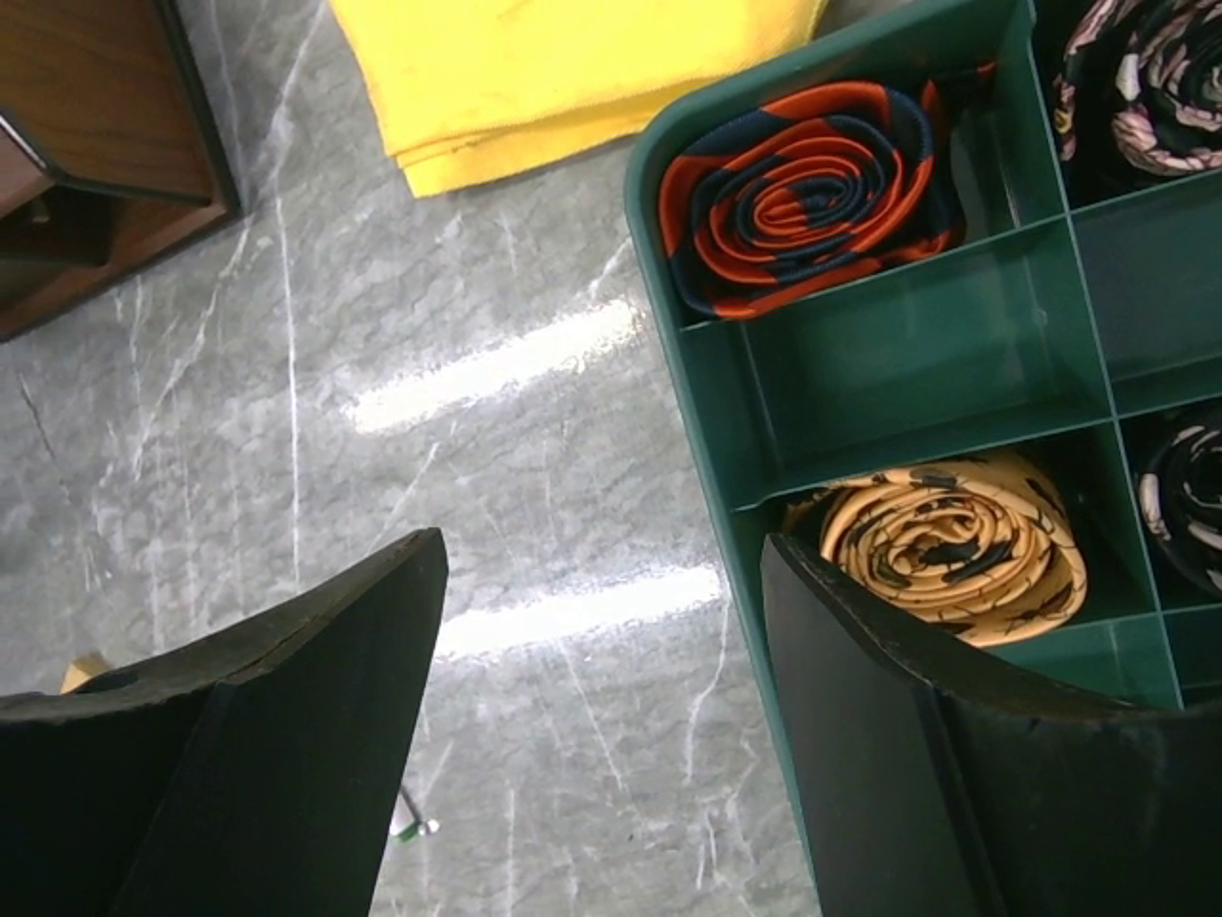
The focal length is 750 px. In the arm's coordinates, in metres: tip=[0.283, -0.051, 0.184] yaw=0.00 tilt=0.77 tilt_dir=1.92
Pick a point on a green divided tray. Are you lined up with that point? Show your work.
Green divided tray: pixel (1045, 335)
Going straight down, the gripper lands at: (704, 469)
Offset right in the image ≈ 0.106 m
Offset up in the image ≈ 0.042 m
Image right, in the arm's axes = (cos(yaw), sin(yaw)) = (cos(0.00), sin(0.00)) = (1.000, 0.000)
Image up, in the arm's axes = (-sin(yaw), cos(yaw)) = (0.000, 1.000)
Move = offset right × image right + offset up × image up = 0.106 × (1.000, 0.000) + 0.042 × (0.000, 1.000) = (0.106, 0.042) m
Target = tip + move = (0.283, -0.051) + (0.106, 0.042) = (0.389, -0.009) m
Length of the move = √(0.106² + 0.042²) = 0.114 m
Lined up (within 0.02 m)? 0.114 ≥ 0.02, so no
